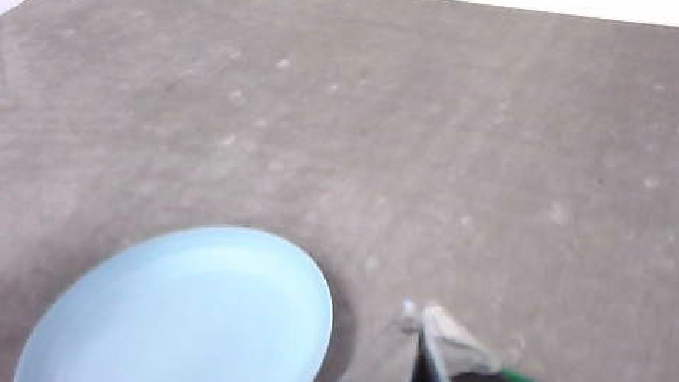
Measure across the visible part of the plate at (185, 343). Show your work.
Real span ≈ 20.1 cm
Edges: (21, 358), (331, 325)
Apparent span = √((331 - 21)² + (358 - 325)²) = 312 px
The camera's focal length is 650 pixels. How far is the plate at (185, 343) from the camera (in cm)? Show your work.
Distance = focal length · real span / apparent span = 650 · 20.1 / 312 = 41.9 cm
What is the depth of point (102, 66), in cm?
73.8
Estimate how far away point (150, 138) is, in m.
0.631
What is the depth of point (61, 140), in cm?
63.6
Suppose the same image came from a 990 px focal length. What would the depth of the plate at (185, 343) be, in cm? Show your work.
Distance = focal length · real span / apparent span = 990 · 20.1 / 312 = 63.8 cm
